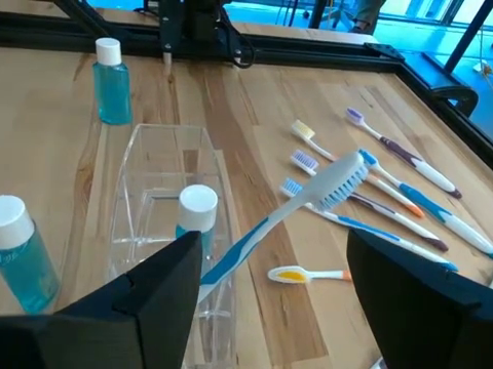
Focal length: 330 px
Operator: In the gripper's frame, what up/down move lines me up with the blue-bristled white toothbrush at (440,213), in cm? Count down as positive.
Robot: 9.7
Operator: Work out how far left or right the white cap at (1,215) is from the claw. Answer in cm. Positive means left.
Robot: 13.9
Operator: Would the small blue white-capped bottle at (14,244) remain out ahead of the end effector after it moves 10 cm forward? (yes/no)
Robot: No
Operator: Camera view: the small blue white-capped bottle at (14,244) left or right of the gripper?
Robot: left
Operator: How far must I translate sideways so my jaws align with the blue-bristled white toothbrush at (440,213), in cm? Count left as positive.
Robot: -19.2
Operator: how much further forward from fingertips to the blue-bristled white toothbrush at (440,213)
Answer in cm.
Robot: 22.3
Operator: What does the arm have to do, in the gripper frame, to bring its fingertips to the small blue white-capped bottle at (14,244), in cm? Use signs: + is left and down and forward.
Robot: 13.8, 3.7, 6.0
